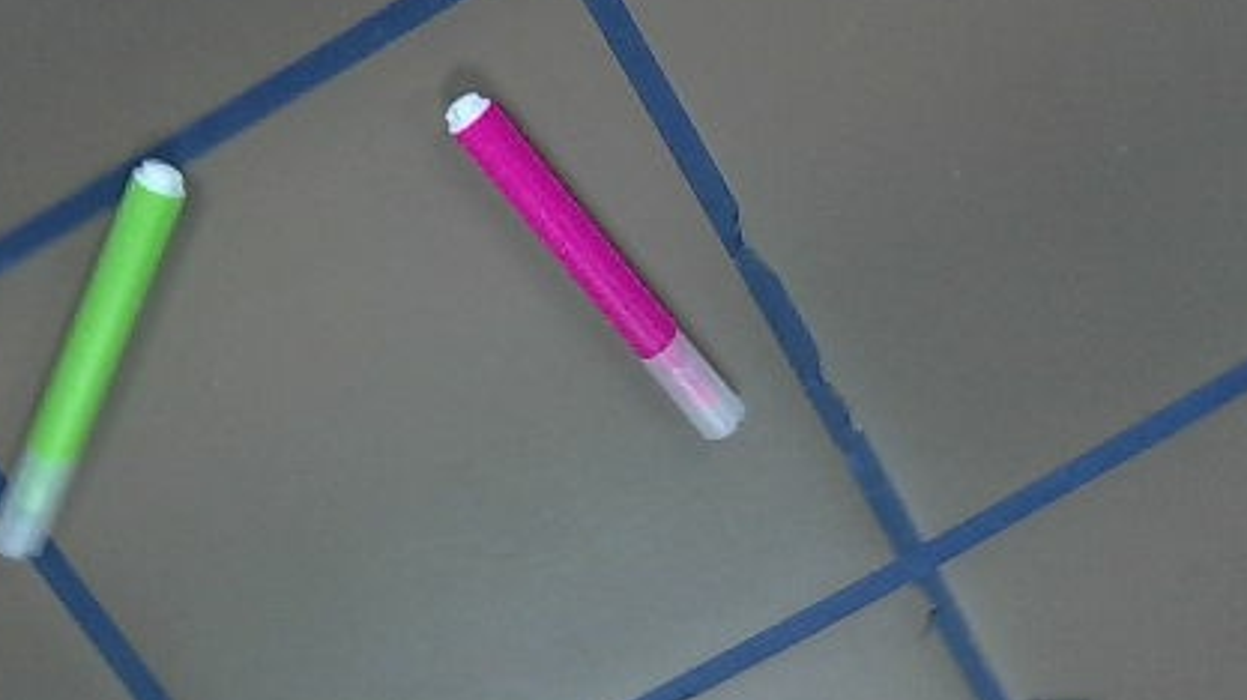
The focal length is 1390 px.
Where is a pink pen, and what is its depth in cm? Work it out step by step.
Location: (485, 130)
Opposite edges: (460, 100), (733, 430)
Span in the image = sqrt((733 - 460)**2 + (430 - 100)**2) = 428 px
Real span ~ 13.2 cm
Distance = focal length * real span / span in the image = 1390 * 13.2 / 428 = 42.9 cm
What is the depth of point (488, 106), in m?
0.400
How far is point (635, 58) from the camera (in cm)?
40.7
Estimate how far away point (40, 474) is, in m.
0.422
